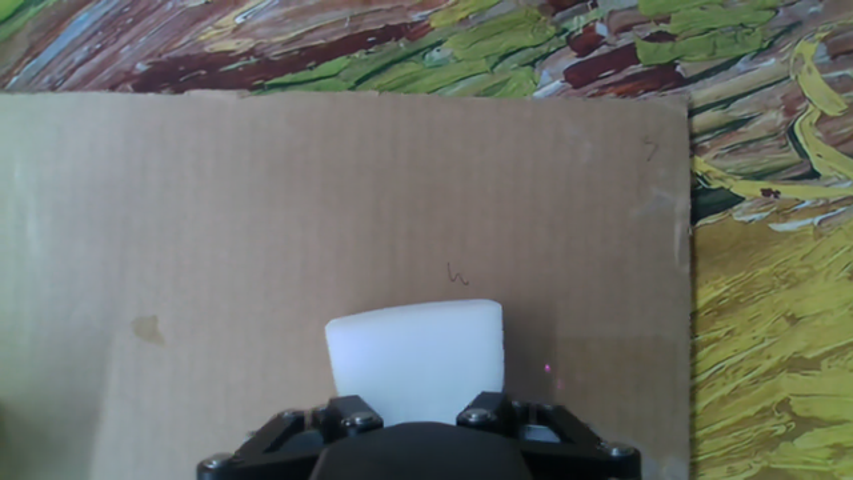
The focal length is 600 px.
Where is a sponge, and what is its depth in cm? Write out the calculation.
Location: (416, 354)
Edges: (334, 371), (502, 358)
Size in the image = sqrt((502 - 334)**2 + (371 - 358)**2) = 169 px
Actual size ~ 5.7 cm
Depth = focal length * actual size / size in the image = 600 * 5.7 / 169 = 20.2 cm
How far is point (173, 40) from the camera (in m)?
0.274
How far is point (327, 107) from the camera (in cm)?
27.2
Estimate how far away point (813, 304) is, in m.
0.274
